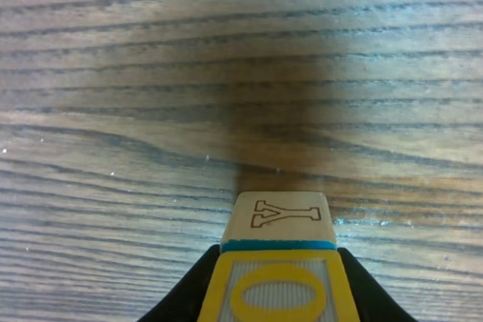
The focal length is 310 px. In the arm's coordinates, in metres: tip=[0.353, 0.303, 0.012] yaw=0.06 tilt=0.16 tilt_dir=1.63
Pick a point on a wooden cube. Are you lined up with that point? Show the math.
Wooden cube: pixel (279, 220)
Where the gripper would land: (288, 232)
Gap right in the picture ≈ -0.002 m
Gap up in the picture ≈ 0.016 m
Picture right, in the arm's axes = (cos(yaw), sin(yaw)) = (cos(0.06), sin(0.06)) = (0.998, 0.060)
Picture up, in the arm's axes = (-sin(yaw), cos(yaw)) = (-0.060, 0.998)
Move = gap right × picture right + gap up × picture up = -0.002 × (0.998, 0.060) + 0.016 × (-0.060, 0.998) = (-0.003, 0.016) m
Target = tip + move = (0.353, 0.303) + (-0.003, 0.016) = (0.350, 0.319) m
Distance to move = √((-0.003)² + 0.016²) = 0.016 m
Lined up (within 0.02 m)? 0.016 < 0.02, so yes
